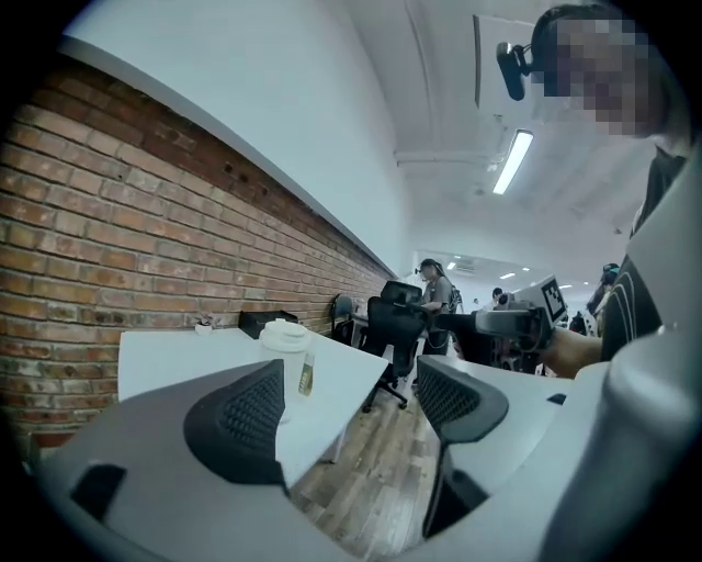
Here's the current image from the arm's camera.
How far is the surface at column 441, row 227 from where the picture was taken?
Approx. 3.05 m.
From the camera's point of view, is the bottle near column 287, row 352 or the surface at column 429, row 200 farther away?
The surface at column 429, row 200.
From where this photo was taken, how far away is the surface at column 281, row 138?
Approx. 0.49 m.
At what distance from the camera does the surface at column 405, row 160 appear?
Approx. 1.79 m.
